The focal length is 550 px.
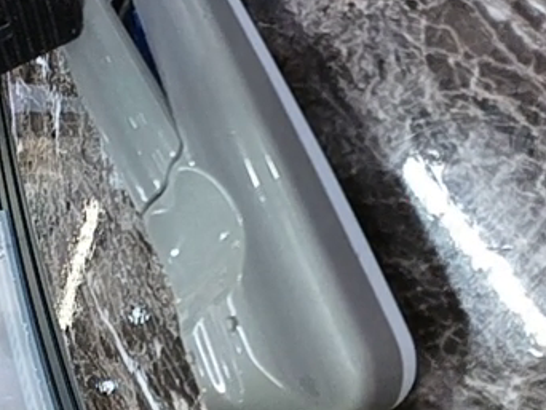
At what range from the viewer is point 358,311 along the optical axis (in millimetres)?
78

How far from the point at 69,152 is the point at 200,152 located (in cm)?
15.5

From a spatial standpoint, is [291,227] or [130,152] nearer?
[291,227]

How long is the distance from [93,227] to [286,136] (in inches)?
5.47

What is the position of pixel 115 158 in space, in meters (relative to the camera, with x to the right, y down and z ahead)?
(-0.035, -0.010, 0.119)

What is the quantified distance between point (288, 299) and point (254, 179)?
0.02 metres

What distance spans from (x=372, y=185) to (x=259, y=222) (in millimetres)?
21

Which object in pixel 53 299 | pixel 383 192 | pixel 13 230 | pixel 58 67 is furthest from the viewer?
pixel 13 230

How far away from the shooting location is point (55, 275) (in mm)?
259

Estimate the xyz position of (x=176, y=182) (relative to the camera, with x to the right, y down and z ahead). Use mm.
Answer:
(-19, -4, 104)

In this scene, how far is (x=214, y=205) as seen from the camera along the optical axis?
0.10 m

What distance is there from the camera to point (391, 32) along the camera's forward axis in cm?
8.7

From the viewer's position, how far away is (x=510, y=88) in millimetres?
71

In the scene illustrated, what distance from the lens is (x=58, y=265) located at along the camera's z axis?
0.837ft

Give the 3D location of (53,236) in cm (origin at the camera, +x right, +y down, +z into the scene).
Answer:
(-11.0, 1.7, 26.0)

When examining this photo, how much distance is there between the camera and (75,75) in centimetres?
12.6

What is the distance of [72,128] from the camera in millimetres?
225

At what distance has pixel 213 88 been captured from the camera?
0.320 feet

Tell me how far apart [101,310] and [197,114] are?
13.2 centimetres

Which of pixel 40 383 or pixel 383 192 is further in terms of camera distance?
pixel 40 383

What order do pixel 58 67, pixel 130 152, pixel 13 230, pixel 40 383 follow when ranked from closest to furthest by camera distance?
1. pixel 130 152
2. pixel 58 67
3. pixel 40 383
4. pixel 13 230

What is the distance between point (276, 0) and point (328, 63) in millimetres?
23

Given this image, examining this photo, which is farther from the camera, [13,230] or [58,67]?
[13,230]
